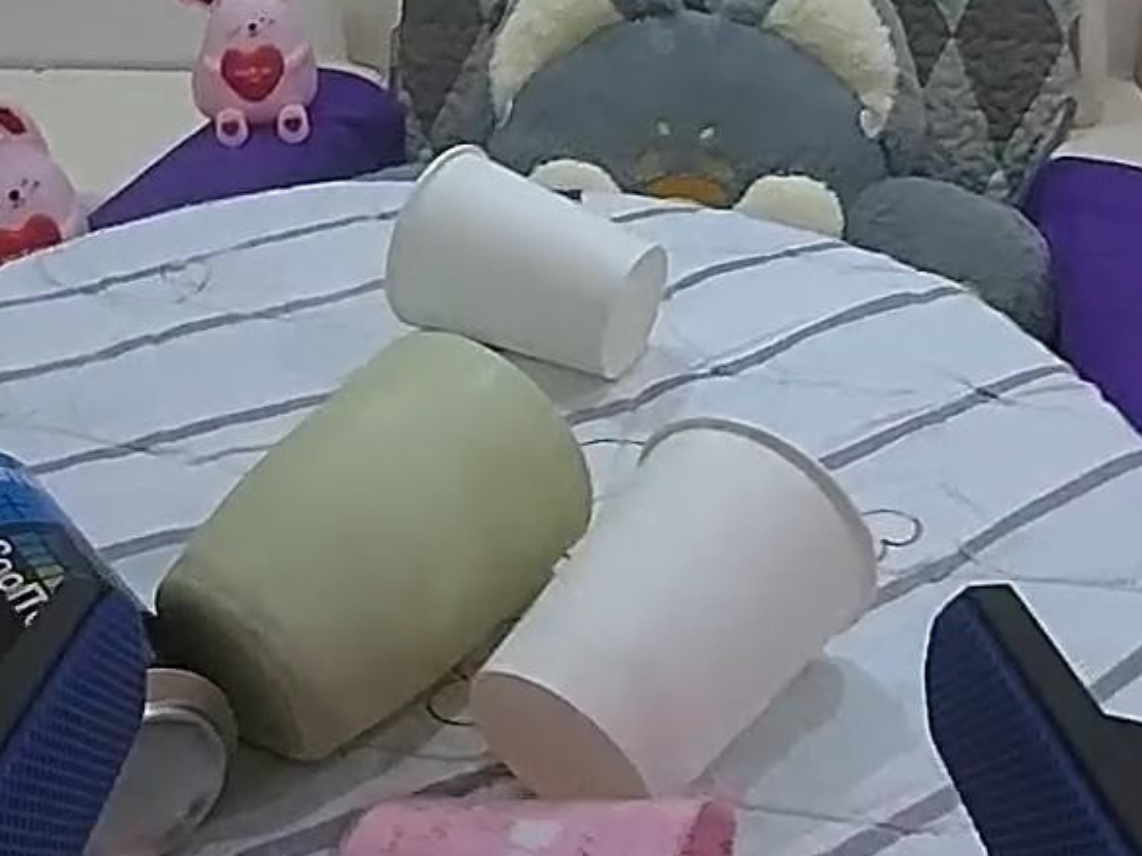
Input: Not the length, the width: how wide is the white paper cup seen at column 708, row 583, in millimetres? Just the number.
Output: 58
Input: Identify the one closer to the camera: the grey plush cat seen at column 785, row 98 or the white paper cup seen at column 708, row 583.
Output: white paper cup
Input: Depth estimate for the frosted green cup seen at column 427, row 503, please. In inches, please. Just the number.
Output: 11.4
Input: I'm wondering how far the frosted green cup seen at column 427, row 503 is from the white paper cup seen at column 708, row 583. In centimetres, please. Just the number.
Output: 7.1
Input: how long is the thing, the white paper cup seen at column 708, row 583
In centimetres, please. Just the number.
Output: 10.2
